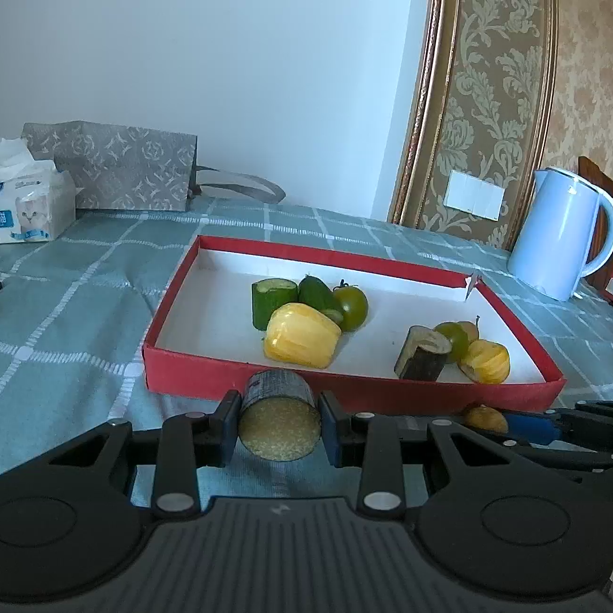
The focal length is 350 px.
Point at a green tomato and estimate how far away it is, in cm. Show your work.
Position in the image: (352, 301)
Edges: (347, 284), (357, 328)
Span in pixels = sqrt((357 - 347)^2 + (328 - 284)^2) = 45 px
Real span ≈ 3.5 cm
Depth = focal length * real span / span in pixels = 350 * 3.5 / 45 = 27.2 cm
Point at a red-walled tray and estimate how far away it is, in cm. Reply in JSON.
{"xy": [194, 371], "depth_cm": 18.5}
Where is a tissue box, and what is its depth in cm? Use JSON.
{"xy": [24, 209], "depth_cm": 32.3}
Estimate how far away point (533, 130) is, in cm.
64.1
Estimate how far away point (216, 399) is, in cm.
19.9
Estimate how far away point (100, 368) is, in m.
0.20
